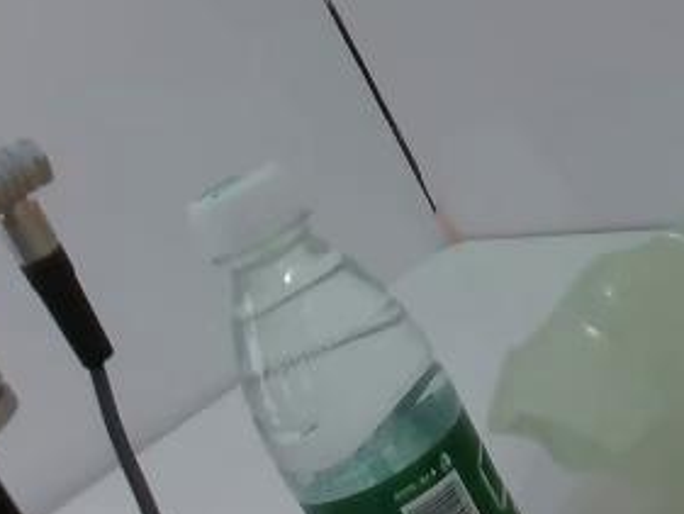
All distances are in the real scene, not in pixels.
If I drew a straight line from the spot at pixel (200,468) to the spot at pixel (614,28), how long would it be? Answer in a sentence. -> The actual distance between the spot at pixel (200,468) and the spot at pixel (614,28) is close to 32.5 cm.
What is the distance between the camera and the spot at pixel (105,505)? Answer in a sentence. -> The spot at pixel (105,505) sits 84.8 cm from the camera.
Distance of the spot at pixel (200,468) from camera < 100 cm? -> yes
